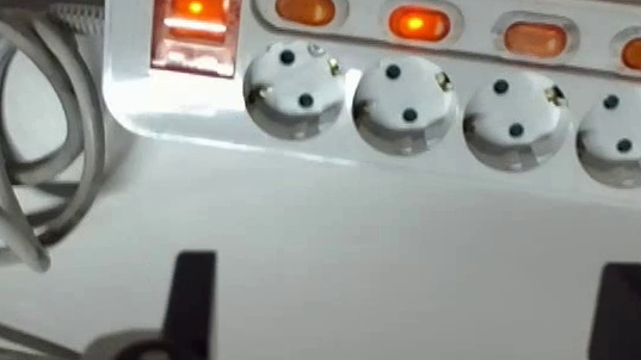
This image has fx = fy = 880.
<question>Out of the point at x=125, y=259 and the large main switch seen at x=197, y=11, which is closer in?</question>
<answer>The large main switch seen at x=197, y=11</answer>
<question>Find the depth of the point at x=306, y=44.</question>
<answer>About 32.9cm</answer>
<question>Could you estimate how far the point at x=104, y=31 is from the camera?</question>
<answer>About 33.0cm</answer>
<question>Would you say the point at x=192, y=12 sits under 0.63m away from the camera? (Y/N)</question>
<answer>Y</answer>
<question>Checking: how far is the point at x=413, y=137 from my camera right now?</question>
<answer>About 35.3cm</answer>
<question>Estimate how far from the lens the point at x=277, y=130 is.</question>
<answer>About 34.3cm</answer>
